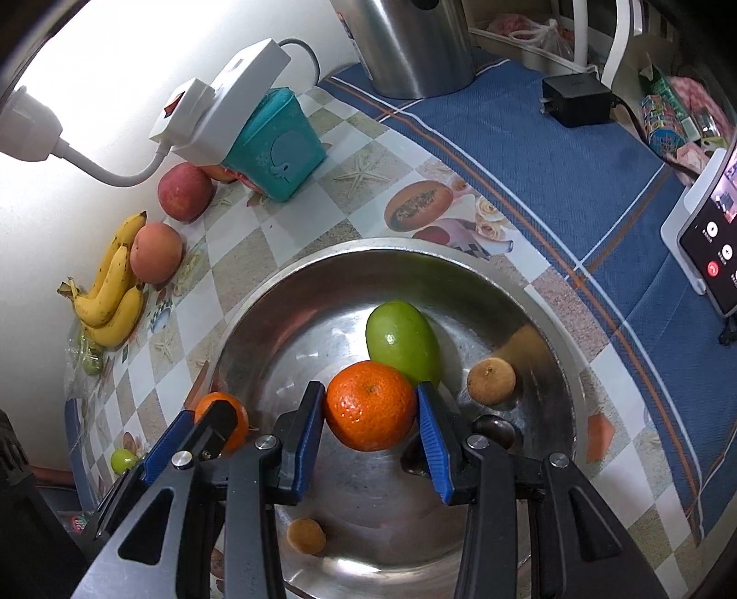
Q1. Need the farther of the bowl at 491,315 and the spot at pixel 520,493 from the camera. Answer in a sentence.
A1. Ranking the bowl at 491,315 and the spot at pixel 520,493 by depth, the farther comes out as the bowl at 491,315.

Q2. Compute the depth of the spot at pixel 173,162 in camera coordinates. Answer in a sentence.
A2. Relative to the camera, the spot at pixel 173,162 sits at a depth of 0.276 metres.

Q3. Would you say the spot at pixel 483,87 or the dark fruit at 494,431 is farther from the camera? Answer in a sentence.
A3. Of the spot at pixel 483,87 and the dark fruit at 494,431, the one sitting further away is the spot at pixel 483,87.

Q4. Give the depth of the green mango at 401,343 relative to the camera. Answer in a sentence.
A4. The camera depth at the green mango at 401,343 is 0.136 metres.

